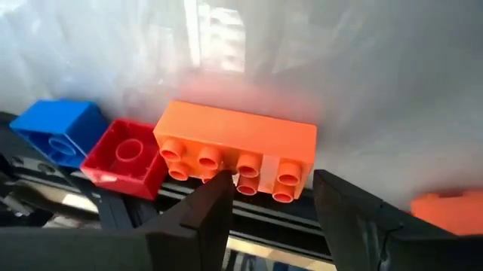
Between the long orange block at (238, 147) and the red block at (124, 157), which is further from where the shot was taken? red block
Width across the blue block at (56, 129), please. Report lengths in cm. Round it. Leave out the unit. 4
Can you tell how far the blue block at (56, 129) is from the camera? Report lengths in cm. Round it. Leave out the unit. 10
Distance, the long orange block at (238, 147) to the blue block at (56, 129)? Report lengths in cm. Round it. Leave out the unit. 8
